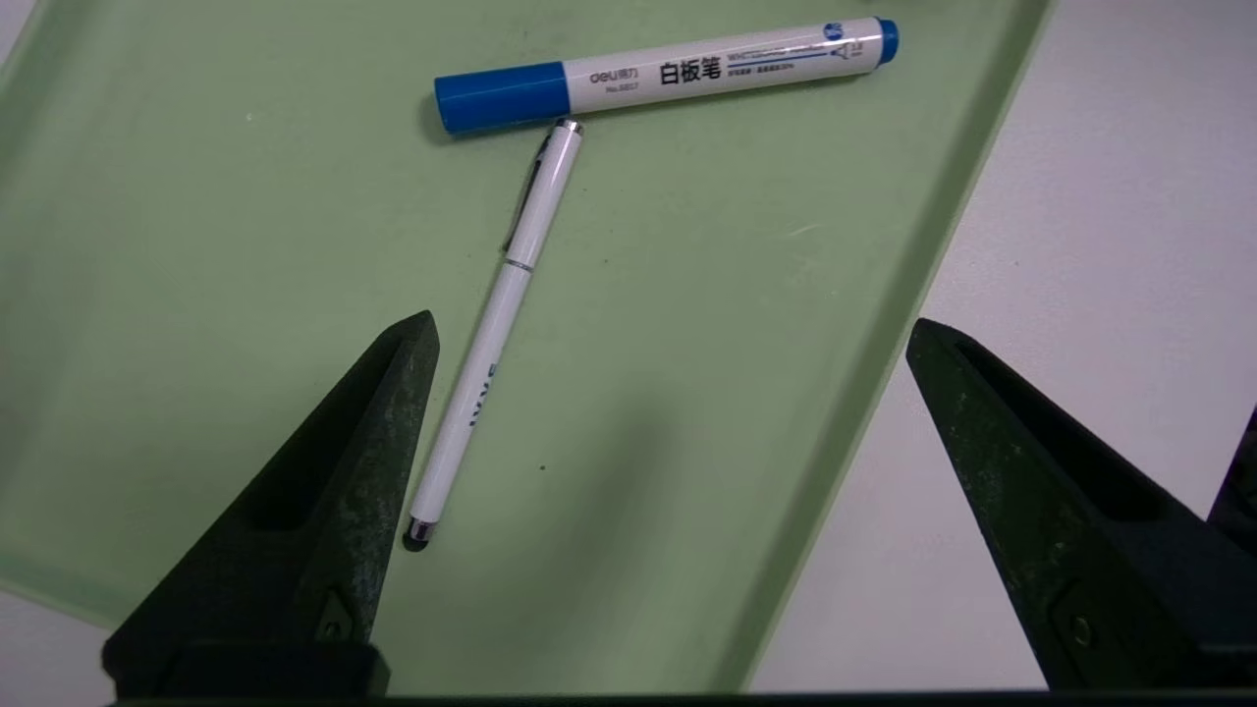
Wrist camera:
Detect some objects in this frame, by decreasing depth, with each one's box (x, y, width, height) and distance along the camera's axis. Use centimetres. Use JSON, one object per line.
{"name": "white stylus pen", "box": [403, 119, 180, 433], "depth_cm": 19.3}
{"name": "green tray", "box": [0, 0, 1047, 693], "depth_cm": 18.9}
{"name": "blue whiteboard marker", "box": [434, 17, 465, 117], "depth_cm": 18.4}

